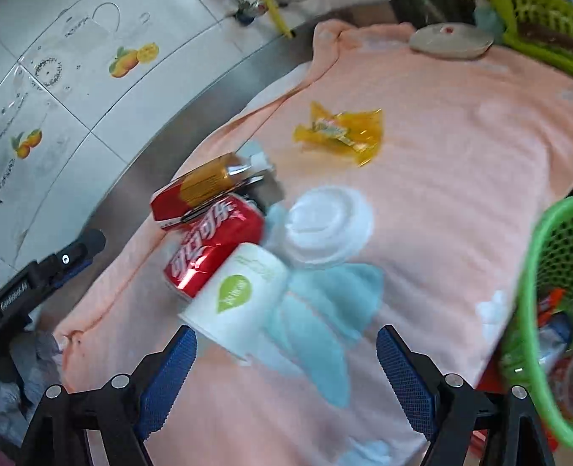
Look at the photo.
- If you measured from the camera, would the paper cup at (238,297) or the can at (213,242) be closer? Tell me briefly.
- I'd say the paper cup.
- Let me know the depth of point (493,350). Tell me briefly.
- Its depth is about 13.2 cm.
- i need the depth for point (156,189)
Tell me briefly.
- Approximately 44.9 cm.
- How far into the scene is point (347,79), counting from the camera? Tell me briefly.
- Maybe 41.8 cm.
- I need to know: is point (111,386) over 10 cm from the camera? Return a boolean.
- False
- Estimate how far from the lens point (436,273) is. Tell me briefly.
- It's roughly 17.3 cm from the lens.
